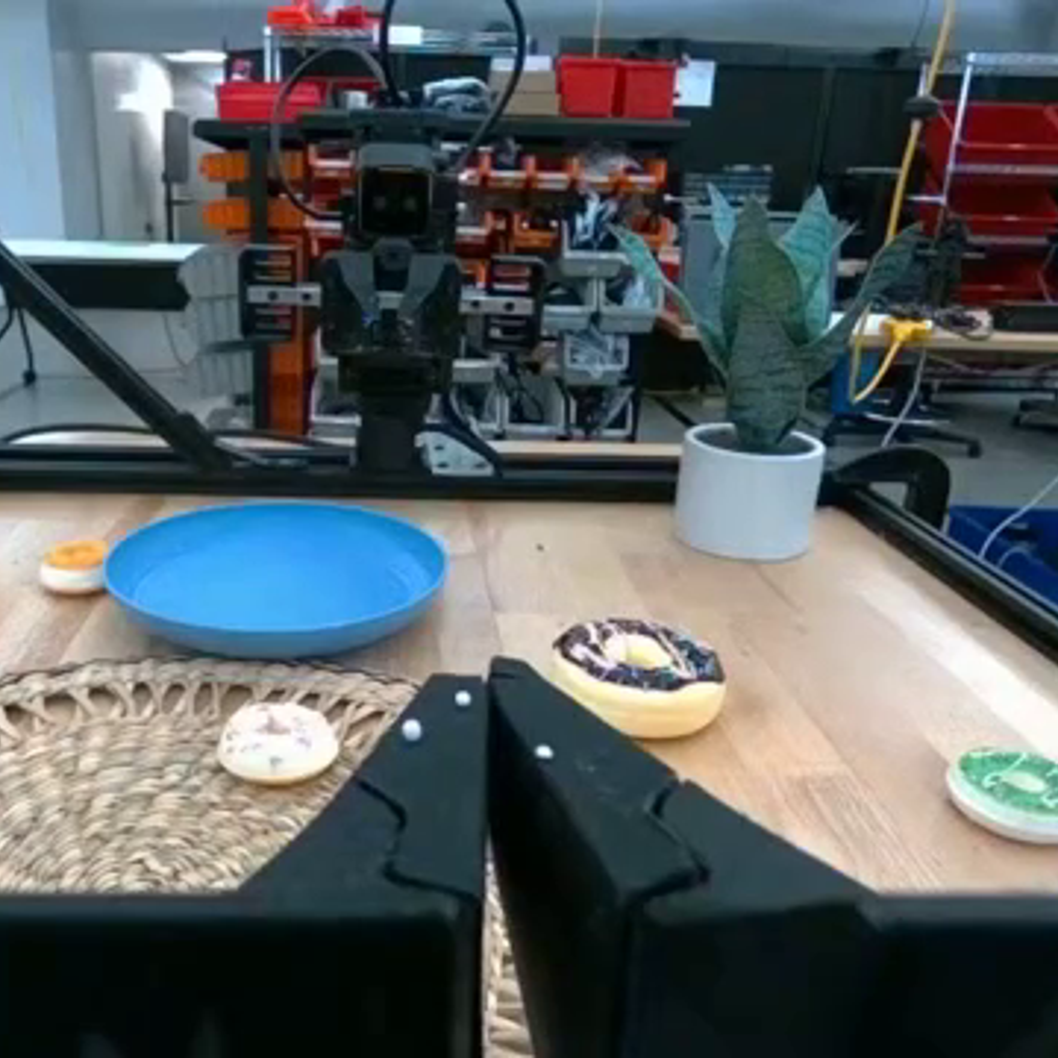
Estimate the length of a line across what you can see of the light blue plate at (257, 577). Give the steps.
Actual span ≈ 18.7 cm
Edge pixels: (107, 580), (442, 580)
Span in pixels = 442 - 107 = 335 px
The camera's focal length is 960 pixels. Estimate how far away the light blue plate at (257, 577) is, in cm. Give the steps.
Distance = focal length · actual span / span in pixels = 960 · 18.7 / 335 = 53.6 cm
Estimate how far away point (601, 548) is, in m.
0.672
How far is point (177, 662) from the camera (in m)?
0.469
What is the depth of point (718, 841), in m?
0.065
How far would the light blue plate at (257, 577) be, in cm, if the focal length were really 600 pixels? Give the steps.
Distance = focal length · actual span / span in pixels = 600 · 18.7 / 335 = 33.5 cm
